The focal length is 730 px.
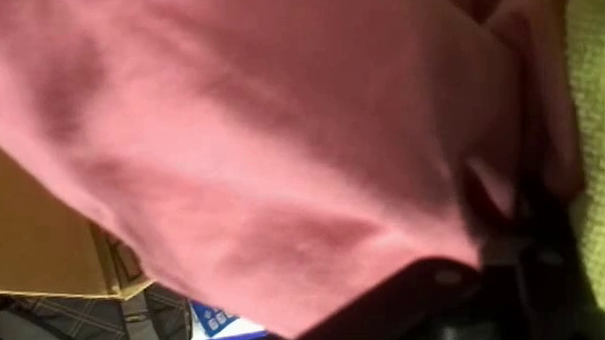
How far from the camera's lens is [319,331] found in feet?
0.355

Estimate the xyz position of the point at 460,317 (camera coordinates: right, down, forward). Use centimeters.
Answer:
(2.5, 2.4, 11.5)

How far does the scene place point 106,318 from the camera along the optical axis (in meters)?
1.602

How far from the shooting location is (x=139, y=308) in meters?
1.618

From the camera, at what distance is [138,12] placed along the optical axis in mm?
145

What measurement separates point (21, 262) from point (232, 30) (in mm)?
487

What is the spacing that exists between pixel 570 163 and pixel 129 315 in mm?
1565

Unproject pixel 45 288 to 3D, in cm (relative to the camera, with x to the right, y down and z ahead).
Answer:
(-18.5, 8.7, 59.0)

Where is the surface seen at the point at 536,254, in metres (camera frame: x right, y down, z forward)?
(0.041, 0.015, 0.124)

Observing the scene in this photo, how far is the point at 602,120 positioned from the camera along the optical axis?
0.400 ft

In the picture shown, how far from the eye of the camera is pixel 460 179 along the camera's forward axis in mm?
145

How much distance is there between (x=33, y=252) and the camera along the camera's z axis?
1.968 ft

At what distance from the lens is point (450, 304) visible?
11.3 centimetres

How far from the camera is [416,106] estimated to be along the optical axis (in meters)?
0.145
